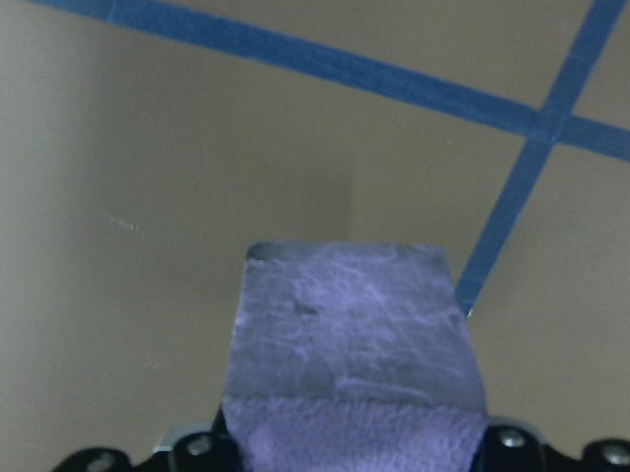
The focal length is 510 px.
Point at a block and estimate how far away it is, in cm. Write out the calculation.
Location: (351, 328)
Opposite edges: (229, 357), (475, 357)
Apparent span = 475 − 229 = 246 px
True span ≈ 5.8 cm
Distance = focal length × true span / apparent span = 510 × 5.8 / 246 = 12.0 cm
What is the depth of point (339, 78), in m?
0.164
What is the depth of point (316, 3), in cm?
15.5
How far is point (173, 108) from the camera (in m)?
0.169
